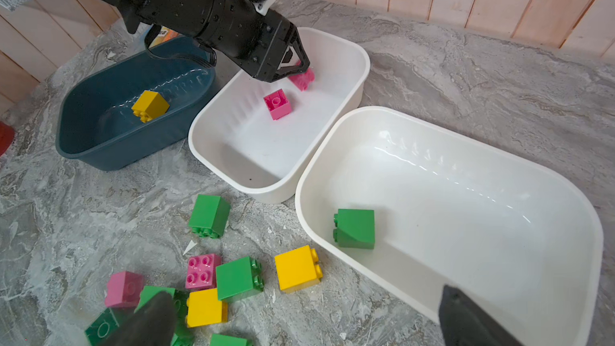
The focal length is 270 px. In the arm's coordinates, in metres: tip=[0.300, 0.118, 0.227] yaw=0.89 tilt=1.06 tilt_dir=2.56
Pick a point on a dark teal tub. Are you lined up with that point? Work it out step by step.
Dark teal tub: pixel (102, 153)
Going straight down, the gripper lands at: (337, 326)
Error right in the picture ≈ -0.304 m
Error up in the picture ≈ 0.195 m
Picture right, in the arm's axes = (cos(yaw), sin(yaw)) = (cos(0.89), sin(0.89)) = (0.629, 0.777)
Picture up, in the arm's axes = (-sin(yaw), cos(yaw)) = (-0.777, 0.629)
Move = error right × picture right + error up × picture up = -0.304 × (0.629, 0.777) + 0.195 × (-0.777, 0.629) = (-0.343, -0.114) m
New position = tip + move = (0.300, 0.118) + (-0.343, -0.114) = (-0.043, 0.004) m
Distance to move = √((-0.343)² + (-0.114)²) = 0.361 m
Lined up (within 0.02 m)? 0.361 ≥ 0.02, so no
